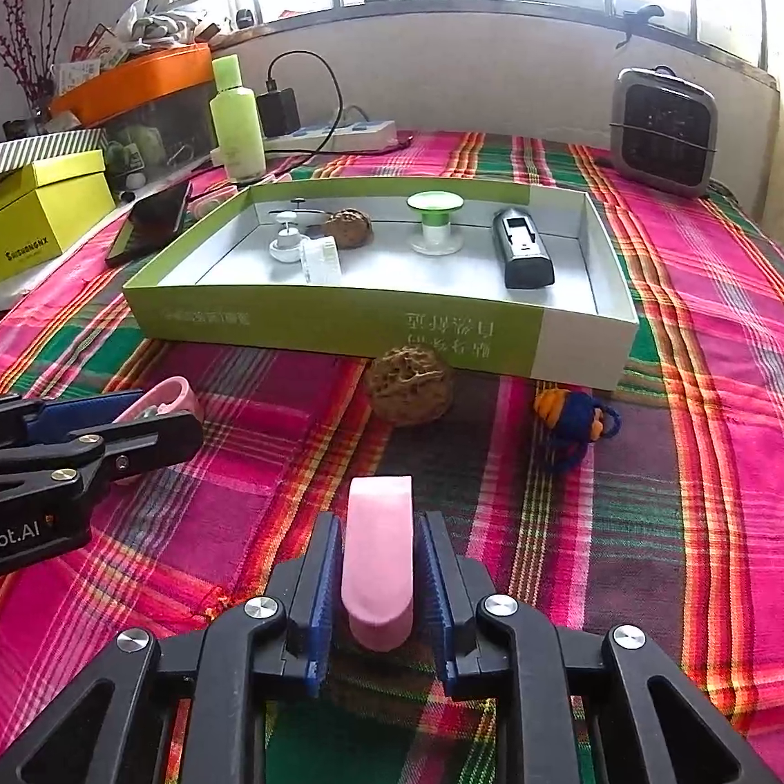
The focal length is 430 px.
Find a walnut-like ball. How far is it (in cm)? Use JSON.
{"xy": [410, 384], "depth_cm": 13.9}
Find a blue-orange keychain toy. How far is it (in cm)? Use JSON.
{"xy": [575, 418], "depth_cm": 13.2}
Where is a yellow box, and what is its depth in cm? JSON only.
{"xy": [34, 215], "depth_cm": 33.8}
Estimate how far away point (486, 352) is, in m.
0.159
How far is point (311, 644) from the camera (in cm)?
7.0
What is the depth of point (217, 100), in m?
0.333
